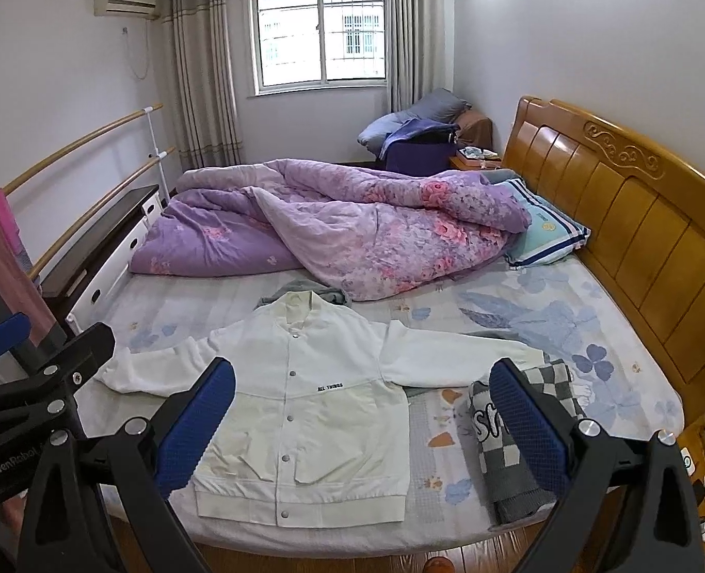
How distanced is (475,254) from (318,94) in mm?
2708

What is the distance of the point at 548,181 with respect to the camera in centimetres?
127.9

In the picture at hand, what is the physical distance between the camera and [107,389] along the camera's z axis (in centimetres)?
70.9

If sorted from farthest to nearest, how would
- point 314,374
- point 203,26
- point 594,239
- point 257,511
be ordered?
point 203,26, point 594,239, point 314,374, point 257,511

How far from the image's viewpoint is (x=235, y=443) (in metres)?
0.625

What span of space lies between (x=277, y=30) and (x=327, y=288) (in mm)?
3047

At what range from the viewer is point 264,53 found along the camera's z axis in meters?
2.579

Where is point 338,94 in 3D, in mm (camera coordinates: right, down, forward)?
(-152, -1969, 2838)

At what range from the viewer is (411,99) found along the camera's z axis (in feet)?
9.073

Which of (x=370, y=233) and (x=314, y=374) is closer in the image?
(x=314, y=374)

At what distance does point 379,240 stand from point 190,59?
123.31 inches

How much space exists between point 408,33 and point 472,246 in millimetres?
2645

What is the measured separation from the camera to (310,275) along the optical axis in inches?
43.31

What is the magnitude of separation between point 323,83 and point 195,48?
4.859 feet

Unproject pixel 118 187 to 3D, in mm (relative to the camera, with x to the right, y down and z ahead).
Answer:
(-1705, -698, 1764)

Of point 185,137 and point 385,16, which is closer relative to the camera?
point 385,16

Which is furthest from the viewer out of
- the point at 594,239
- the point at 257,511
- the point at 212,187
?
the point at 212,187

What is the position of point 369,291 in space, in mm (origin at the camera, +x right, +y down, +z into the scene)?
(54, 17, 1001)

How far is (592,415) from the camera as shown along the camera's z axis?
600 mm

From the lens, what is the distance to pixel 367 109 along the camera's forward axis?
293.6 cm

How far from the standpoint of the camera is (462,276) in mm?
1086

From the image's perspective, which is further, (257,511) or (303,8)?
(303,8)

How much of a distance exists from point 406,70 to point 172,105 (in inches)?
99.86
